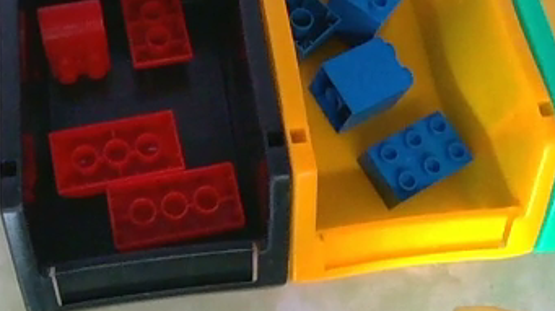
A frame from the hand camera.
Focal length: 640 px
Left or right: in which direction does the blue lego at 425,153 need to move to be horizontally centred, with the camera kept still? Left
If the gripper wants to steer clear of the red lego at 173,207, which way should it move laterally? Right
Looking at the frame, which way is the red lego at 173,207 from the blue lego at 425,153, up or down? Down
